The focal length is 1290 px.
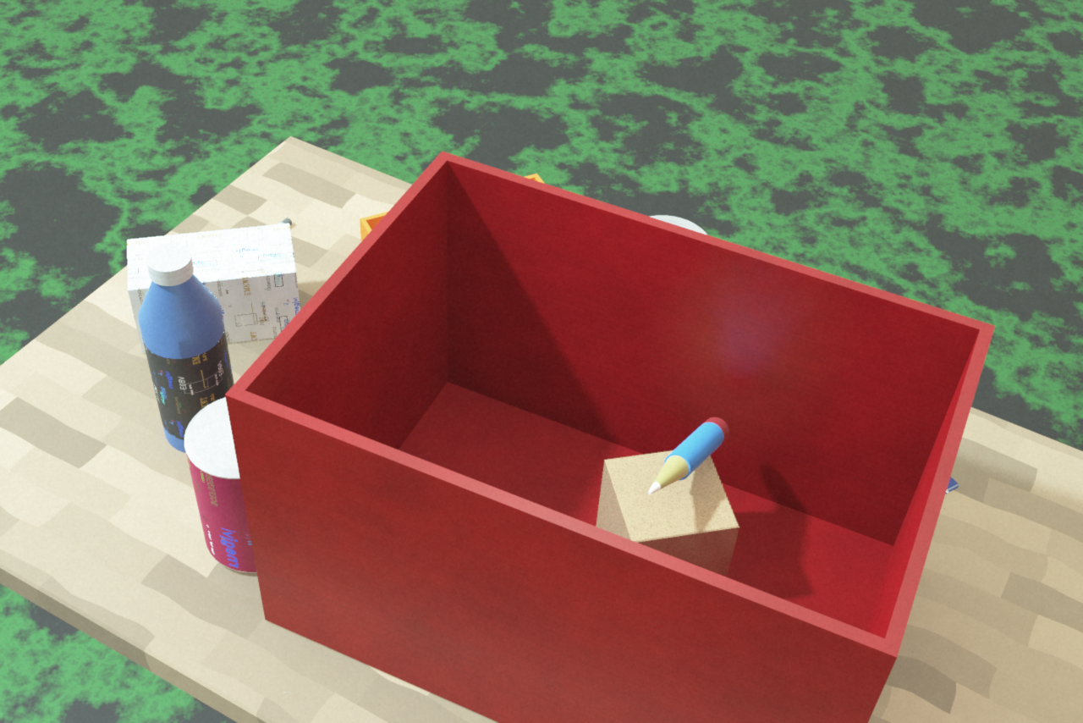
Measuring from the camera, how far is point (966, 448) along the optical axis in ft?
3.33

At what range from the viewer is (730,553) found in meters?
0.87

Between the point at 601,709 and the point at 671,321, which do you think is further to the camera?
the point at 671,321

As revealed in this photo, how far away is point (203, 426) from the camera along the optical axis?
0.84 meters

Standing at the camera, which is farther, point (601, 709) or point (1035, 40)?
point (1035, 40)

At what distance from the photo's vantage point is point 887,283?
2198 millimetres

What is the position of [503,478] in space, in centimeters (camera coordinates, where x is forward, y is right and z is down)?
(96.3, -2.8, 8.8)

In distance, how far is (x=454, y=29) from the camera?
2713 mm

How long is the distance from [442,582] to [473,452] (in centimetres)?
24.3

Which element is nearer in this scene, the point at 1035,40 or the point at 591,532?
the point at 591,532

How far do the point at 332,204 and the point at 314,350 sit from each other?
1.428 feet

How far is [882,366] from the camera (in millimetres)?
834

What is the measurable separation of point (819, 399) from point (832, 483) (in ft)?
0.26

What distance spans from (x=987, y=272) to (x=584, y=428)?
145.4cm

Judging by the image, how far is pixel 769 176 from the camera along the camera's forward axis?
239.8 cm

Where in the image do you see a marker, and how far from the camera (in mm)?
[691, 453], 846 mm

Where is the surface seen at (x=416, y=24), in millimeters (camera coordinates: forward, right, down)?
(2717, -263, -710)

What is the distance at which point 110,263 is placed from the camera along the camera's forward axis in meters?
2.13
